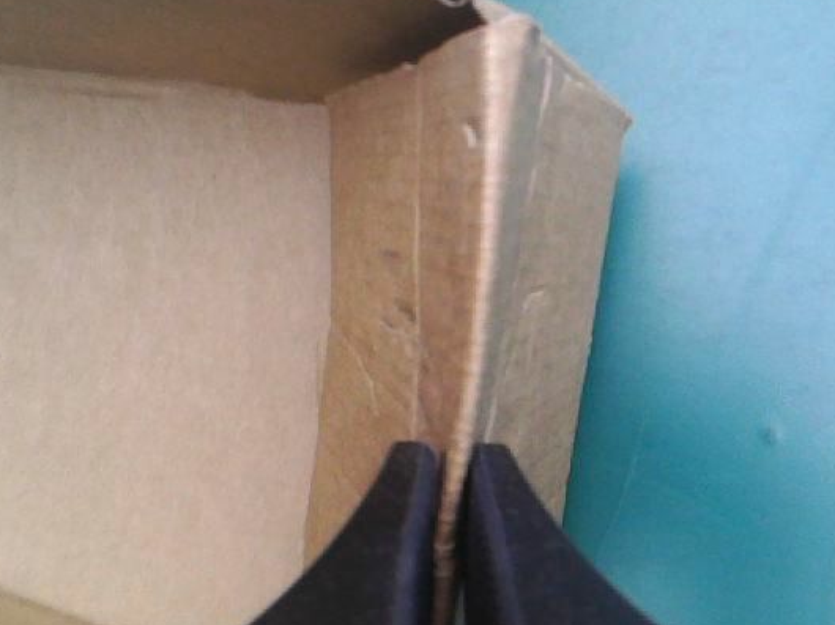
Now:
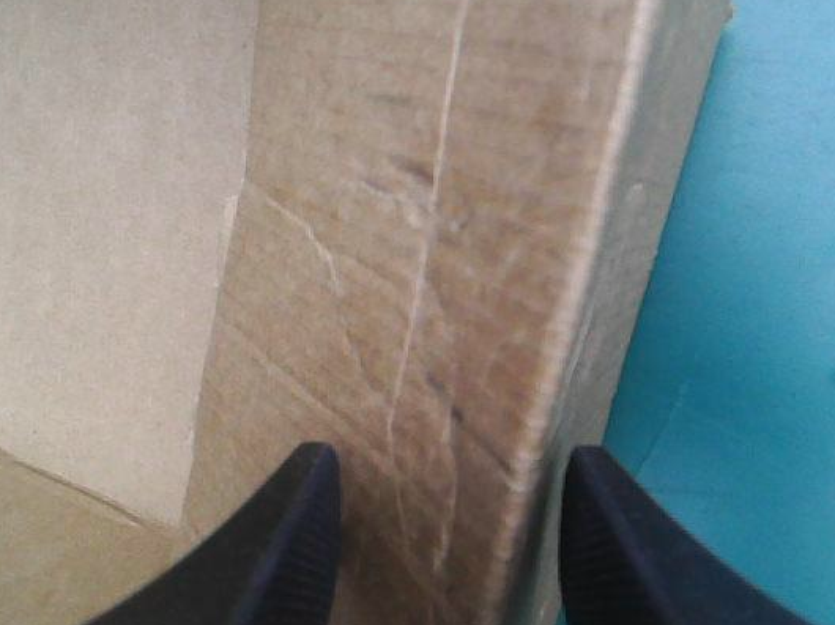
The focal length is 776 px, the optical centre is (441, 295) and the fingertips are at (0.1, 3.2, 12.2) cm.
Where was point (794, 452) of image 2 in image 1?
[735, 510]
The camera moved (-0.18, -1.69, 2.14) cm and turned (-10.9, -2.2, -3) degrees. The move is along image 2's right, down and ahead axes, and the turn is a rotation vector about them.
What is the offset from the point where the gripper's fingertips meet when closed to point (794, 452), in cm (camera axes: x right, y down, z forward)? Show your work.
Same point in image 1: (735, 510)
Lens distortion: small
Without the rotation = (735, 510) rotated by (10.9, 2.2, 3) degrees = (751, 375)
Disparity in y = 375 - 452 = -77 px
Pixels from centre = 375 - 295 = 80 px
Depth = (focal length * move down - pixels from centre * move ahead) / disparity = (776 * (-1.69) - 80 * 2.14) / (-77) = (-1311.44 - 171.2) / (-77) = -1482.64 / (-77) = 19.3 cm
Right of the camera = (x - centre x) * depth / focal length = (794 - 441) * 19.3 / 776 = 8.8 cm
Down from the camera = (y - centre y) * depth / focal length = (452 - 295) * 19.3 / 776 = 3.9 cm
Offset = (right, down, depth) - fingertips = (8.8, 3.9, 19.3) - (0.1, 3.2, 12.2) = (8.7, 0.7, 7.1) cm
Is that point where the fingertips would close? no
